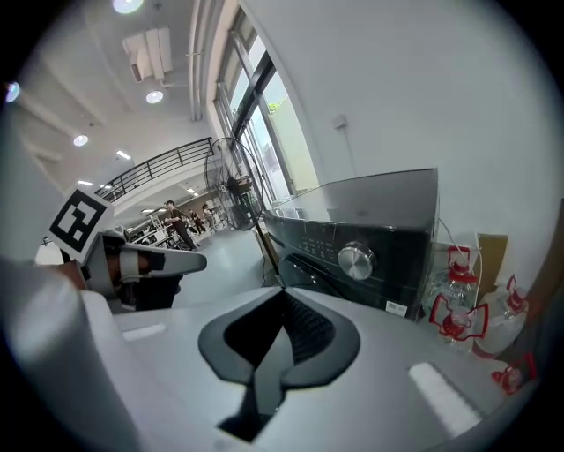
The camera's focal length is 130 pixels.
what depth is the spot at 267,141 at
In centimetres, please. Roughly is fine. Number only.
217

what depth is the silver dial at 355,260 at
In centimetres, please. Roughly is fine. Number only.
20

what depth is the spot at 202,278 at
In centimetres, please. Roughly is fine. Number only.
191

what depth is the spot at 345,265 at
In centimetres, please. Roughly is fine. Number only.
21

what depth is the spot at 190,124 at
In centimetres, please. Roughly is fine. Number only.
346

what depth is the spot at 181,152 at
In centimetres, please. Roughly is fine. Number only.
348

